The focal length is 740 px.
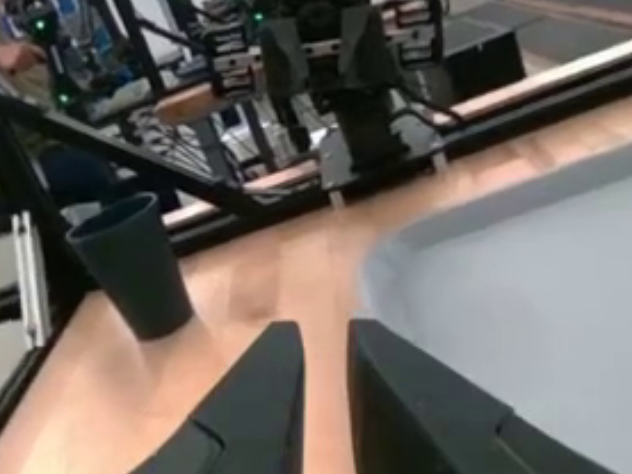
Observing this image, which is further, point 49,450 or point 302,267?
point 302,267

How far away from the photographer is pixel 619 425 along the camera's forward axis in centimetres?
33.4

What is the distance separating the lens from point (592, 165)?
22.18 inches

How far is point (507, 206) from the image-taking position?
57.0 cm

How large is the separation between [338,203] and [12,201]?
329mm

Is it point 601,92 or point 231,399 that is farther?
point 601,92

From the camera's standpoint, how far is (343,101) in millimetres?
727

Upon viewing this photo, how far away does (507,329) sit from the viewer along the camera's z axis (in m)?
0.436

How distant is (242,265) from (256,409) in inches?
24.27

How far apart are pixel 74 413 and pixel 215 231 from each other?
10.81 inches

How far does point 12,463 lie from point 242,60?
35.0cm

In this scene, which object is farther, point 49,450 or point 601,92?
point 601,92

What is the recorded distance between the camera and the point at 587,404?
35.4 centimetres

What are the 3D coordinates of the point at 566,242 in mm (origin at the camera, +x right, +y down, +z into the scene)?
(166, 4, 503)

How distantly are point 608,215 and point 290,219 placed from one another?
1.069 ft

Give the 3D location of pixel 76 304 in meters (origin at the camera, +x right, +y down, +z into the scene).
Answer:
(-0.249, 0.069, 0.749)

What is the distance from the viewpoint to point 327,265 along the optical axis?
619 millimetres

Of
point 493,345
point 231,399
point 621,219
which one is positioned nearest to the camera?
point 231,399

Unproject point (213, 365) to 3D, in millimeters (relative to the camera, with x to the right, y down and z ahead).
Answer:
(-74, 92, 525)

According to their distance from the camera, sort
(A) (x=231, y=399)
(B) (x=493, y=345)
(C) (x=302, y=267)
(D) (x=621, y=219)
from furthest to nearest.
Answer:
(C) (x=302, y=267) > (D) (x=621, y=219) > (B) (x=493, y=345) > (A) (x=231, y=399)

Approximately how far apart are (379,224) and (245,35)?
20.0 cm

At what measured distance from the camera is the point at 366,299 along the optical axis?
486 mm

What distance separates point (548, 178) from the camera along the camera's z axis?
56.7 centimetres
